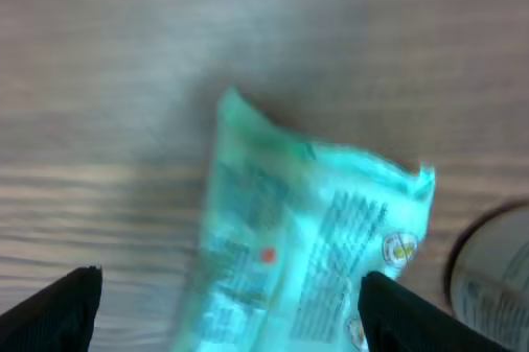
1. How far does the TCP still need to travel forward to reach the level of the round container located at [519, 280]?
14 mm
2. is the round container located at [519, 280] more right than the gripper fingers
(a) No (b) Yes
(b) Yes
